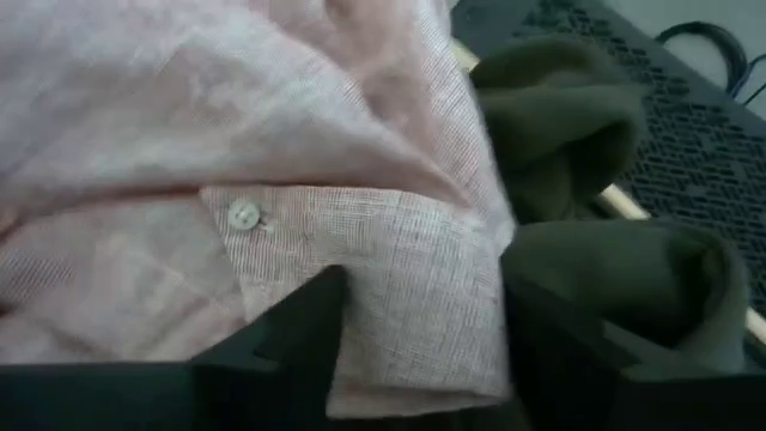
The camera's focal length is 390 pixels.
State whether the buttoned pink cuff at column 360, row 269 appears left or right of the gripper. Left, judging by the image.
